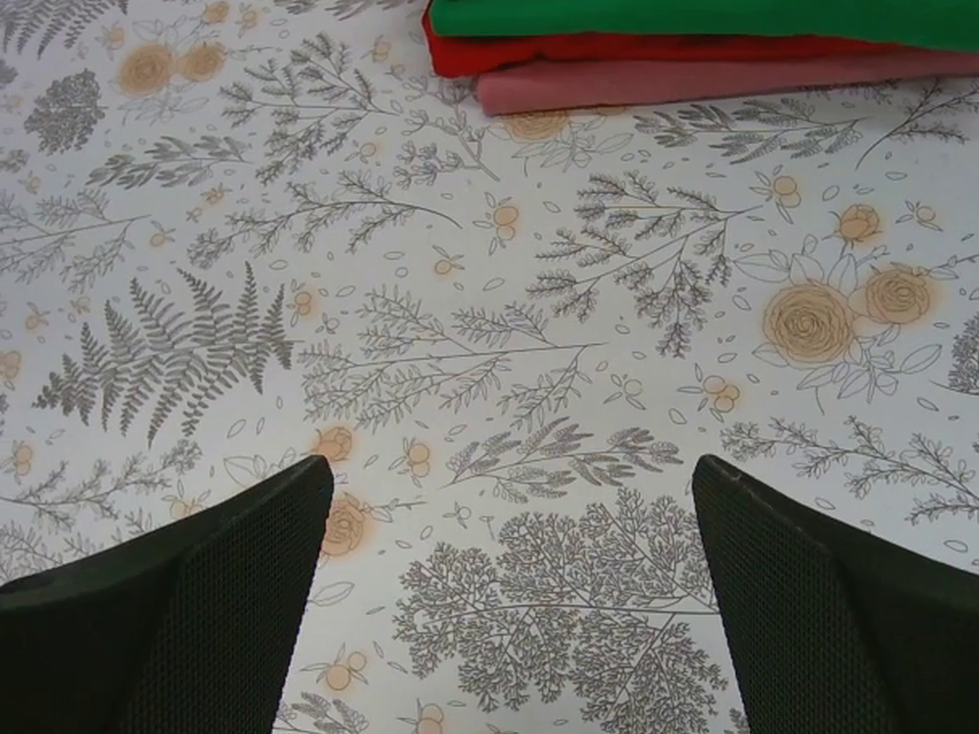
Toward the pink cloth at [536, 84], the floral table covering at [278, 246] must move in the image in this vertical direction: up.
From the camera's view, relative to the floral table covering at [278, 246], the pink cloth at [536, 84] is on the right.
